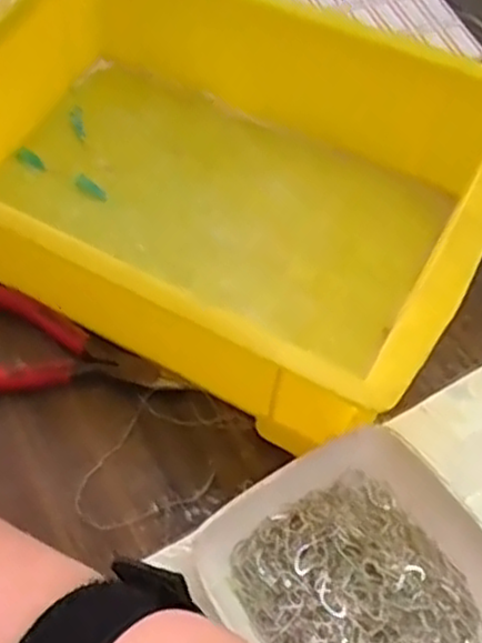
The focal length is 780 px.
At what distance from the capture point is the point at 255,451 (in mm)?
329

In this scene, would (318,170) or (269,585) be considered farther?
(318,170)

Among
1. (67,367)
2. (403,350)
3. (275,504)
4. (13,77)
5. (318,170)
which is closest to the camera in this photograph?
(403,350)

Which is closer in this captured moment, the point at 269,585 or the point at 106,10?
the point at 269,585

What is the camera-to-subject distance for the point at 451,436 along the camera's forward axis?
0.34 m

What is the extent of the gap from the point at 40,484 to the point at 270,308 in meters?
0.13

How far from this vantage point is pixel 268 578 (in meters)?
0.29

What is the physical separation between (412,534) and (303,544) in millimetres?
43

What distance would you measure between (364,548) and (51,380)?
0.14m

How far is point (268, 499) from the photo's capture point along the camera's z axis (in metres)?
0.30

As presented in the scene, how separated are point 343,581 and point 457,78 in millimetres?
238

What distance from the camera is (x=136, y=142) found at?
0.40 meters

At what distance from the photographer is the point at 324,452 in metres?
0.31

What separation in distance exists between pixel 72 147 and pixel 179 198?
71mm

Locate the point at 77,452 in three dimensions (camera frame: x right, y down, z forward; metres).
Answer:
(-0.069, 0.055, 0.324)

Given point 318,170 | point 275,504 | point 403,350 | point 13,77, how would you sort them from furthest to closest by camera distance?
point 318,170 → point 13,77 → point 275,504 → point 403,350

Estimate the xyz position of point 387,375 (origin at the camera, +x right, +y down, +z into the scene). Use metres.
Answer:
(0.049, 0.018, 0.272)

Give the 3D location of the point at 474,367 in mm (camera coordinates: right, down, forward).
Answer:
(101, 20, 357)

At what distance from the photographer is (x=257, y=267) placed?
37.3 centimetres

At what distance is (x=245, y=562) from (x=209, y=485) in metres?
0.04

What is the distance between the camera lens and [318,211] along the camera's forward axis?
1.324ft

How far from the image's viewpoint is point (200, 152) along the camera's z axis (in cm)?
40.9

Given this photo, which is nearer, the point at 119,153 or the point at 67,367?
the point at 67,367
